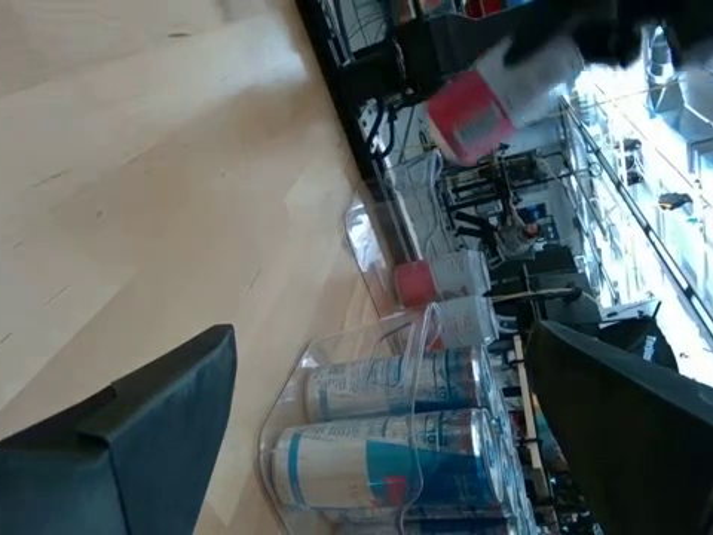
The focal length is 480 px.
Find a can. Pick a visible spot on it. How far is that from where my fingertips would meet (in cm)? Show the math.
Where the fingertips would meet: at (378, 346), depth ≈ 10.9 cm
Can: at (358, 388), depth ≈ 34.2 cm
Ahead = object depth - fingertip depth = 34.2 - 10.9 = 23.3 cm
Right of the fingertips ≈ 0.9 cm
Down from the fingertips ≈ 6.9 cm
Distance = sqrt(ahead^2 + right^2 + down^2) = sqrt(23.3^2 + 0.9^2 + 6.9^2) = 24.3 cm
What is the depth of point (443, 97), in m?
0.385
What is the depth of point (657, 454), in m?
0.069
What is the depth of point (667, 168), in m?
3.921
